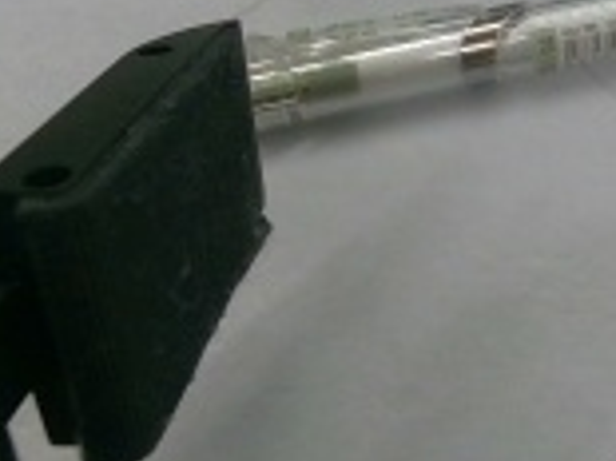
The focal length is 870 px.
farther from viewpoint the pen at pixel (606, 29) vs the spot at pixel (133, 192)	the pen at pixel (606, 29)
nearer of the spot at pixel (574, 288) and the spot at pixel (93, 423)	the spot at pixel (93, 423)
the spot at pixel (542, 339) depth	0.12m
d_depth(the spot at pixel (407, 184), the spot at pixel (176, 367))	0.04m
Euclidean distance the spot at pixel (133, 192) to the pen at pixel (606, 29)	0.08m
distance between the spot at pixel (542, 339) and the spot at pixel (93, 423)	0.06m
